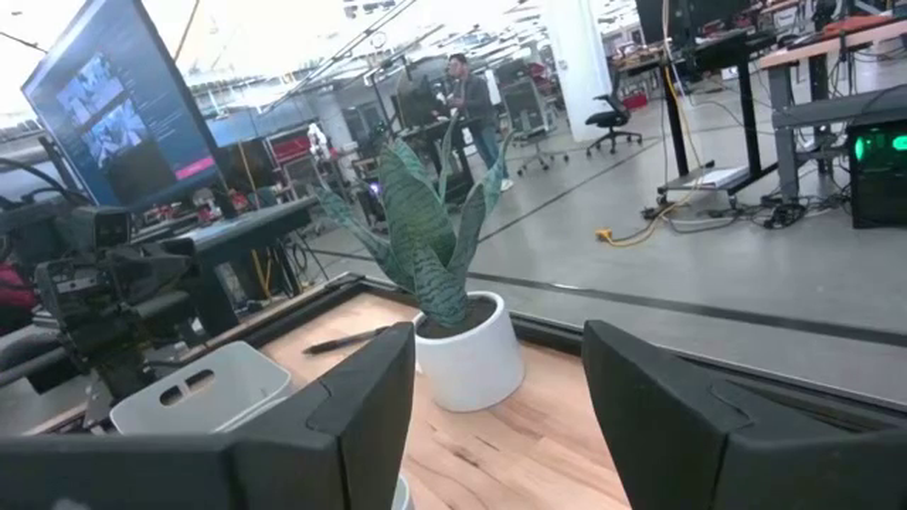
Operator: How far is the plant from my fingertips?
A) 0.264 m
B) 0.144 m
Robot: A
